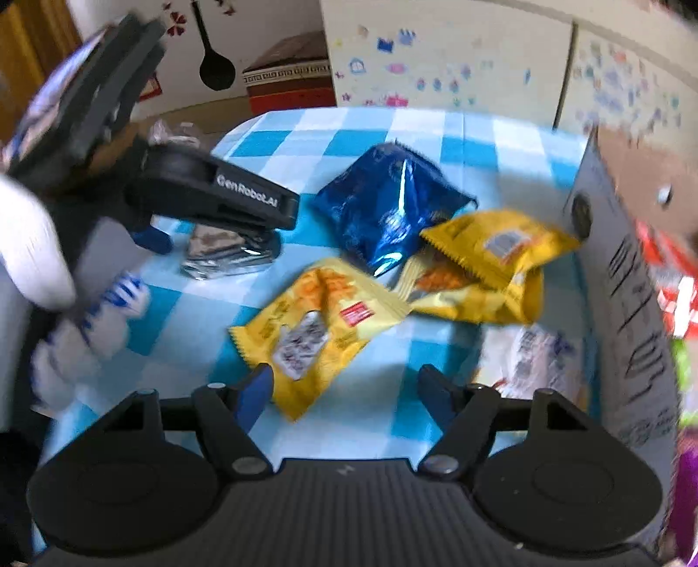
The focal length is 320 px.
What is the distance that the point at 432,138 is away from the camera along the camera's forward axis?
28.6cm

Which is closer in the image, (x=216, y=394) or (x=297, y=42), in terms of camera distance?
(x=216, y=394)

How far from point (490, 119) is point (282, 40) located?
0.579 meters

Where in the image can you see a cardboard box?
[628, 279]

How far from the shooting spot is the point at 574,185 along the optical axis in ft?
0.638

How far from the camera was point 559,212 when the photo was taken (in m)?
0.219

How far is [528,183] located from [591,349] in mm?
159

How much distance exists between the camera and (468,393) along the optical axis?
9.3 cm

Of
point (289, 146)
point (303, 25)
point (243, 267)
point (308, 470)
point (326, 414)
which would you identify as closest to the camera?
point (308, 470)

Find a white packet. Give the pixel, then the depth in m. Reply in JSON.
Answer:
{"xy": [537, 353], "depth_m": 0.145}

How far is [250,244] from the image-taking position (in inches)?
7.74

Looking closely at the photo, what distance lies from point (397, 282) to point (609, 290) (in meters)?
0.133

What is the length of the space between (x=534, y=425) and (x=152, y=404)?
99mm

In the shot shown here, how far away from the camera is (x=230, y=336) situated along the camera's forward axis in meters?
0.195

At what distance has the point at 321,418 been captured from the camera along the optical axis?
0.160m

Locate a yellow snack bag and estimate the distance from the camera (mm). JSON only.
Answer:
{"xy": [319, 323], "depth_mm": 168}

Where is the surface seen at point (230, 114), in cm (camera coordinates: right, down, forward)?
(-36.8, -57.3, 87.6)

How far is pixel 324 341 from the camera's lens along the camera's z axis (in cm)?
16.1

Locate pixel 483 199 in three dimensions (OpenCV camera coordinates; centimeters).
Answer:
(10.8, -7.4, 23.2)

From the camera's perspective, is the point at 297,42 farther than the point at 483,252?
Yes
